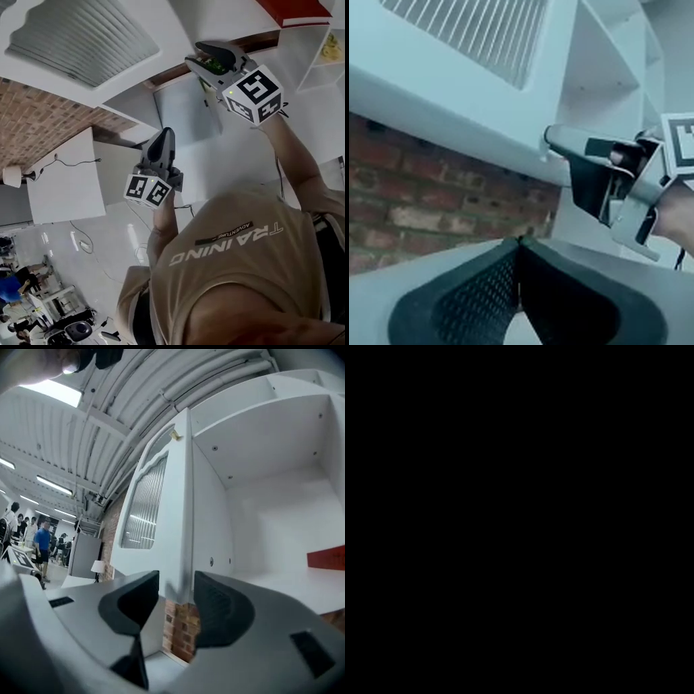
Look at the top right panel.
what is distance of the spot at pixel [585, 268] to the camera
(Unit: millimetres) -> roughly 85 millimetres
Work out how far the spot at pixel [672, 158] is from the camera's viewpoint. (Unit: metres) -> roughly 0.211 metres
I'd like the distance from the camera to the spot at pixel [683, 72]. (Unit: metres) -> roughly 1.063 metres
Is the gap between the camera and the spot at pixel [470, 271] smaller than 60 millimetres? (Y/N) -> N
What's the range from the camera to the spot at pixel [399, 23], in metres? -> roughly 0.140 metres
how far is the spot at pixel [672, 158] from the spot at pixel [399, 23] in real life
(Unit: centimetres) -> roughly 27.8 centimetres
